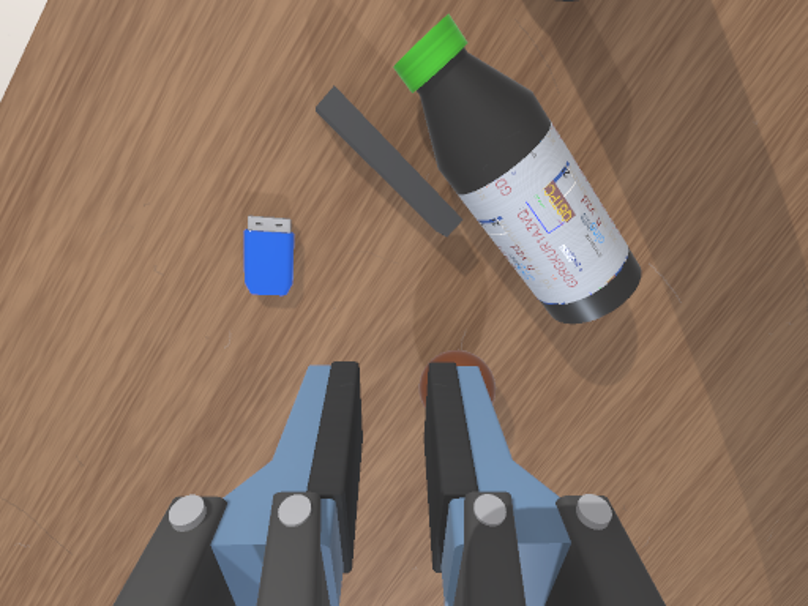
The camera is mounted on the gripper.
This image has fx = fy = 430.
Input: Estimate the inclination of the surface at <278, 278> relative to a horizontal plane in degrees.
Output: 2
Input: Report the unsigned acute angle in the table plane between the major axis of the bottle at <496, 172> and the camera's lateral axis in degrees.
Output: 49
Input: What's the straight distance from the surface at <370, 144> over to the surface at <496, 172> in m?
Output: 0.058
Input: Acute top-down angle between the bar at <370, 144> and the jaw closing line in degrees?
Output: 43
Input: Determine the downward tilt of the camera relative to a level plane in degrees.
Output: 69
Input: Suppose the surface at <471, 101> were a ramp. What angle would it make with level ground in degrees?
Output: 25
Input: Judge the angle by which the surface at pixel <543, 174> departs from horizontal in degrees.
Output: 5
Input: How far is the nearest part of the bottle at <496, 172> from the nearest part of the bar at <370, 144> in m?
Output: 0.005
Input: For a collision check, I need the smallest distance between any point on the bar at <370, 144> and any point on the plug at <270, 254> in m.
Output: 0.046
